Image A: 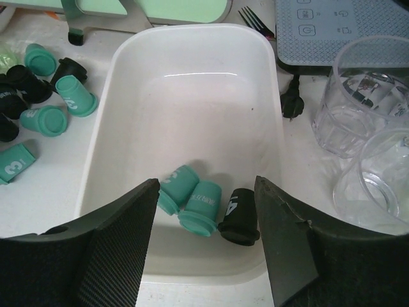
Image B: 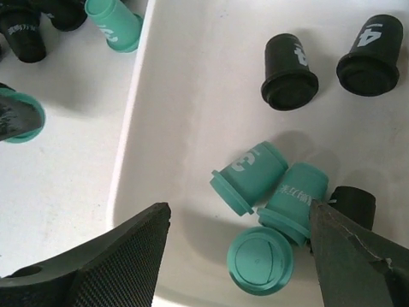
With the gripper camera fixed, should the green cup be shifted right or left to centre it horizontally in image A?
right
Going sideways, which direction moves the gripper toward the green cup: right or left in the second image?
left
